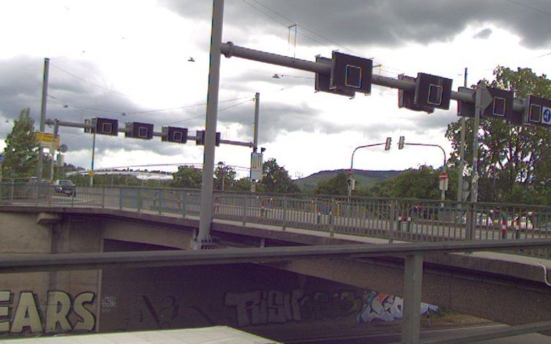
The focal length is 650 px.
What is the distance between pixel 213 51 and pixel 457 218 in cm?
1075

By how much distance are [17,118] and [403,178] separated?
42163 mm

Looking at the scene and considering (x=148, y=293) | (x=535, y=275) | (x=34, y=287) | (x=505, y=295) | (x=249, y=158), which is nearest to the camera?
(x=535, y=275)

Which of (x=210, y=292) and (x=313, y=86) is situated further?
(x=210, y=292)

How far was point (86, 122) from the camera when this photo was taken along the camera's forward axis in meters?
51.3

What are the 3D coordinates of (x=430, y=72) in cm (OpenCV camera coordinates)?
(606, -377, 2603)

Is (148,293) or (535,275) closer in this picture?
(535,275)

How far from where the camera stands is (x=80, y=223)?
1320 inches

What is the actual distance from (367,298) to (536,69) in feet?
159

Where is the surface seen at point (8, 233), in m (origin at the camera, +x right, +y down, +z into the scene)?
(-13.21, 2.91, 31.56)

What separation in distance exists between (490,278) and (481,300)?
0.53 meters

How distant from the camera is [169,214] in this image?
23658mm

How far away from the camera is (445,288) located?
48.8ft

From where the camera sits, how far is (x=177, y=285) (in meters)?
36.3

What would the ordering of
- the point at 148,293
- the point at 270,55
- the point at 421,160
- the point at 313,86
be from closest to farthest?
the point at 270,55 < the point at 313,86 < the point at 148,293 < the point at 421,160

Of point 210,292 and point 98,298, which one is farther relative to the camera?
point 210,292

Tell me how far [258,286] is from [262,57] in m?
20.1

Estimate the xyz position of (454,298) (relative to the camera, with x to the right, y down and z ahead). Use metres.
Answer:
(3.95, 2.70, 14.64)

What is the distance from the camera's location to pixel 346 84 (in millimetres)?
23793

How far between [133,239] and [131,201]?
8.21 m

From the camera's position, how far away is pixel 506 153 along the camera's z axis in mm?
81493

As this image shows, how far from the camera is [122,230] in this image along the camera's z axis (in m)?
31.2

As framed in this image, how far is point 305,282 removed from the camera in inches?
1637
